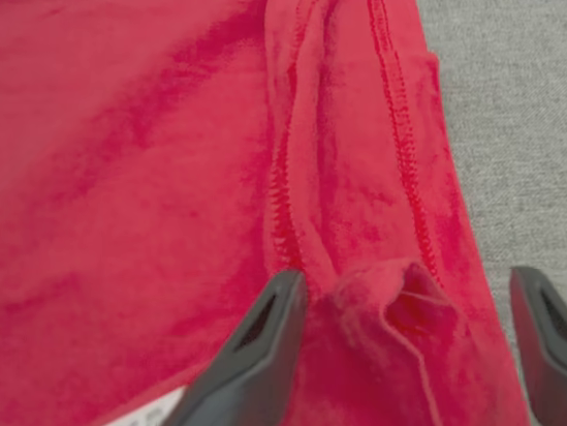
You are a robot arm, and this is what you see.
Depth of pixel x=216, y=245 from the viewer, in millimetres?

Close to 137 millimetres.

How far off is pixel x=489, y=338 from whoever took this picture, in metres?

Estimated at 0.106 metres.

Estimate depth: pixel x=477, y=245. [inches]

Approximately 4.7 inches.

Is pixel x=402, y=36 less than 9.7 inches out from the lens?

yes

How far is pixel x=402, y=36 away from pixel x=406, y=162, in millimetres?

Approximately 57 millimetres.

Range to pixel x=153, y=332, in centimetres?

The depth is 12.6 centimetres.

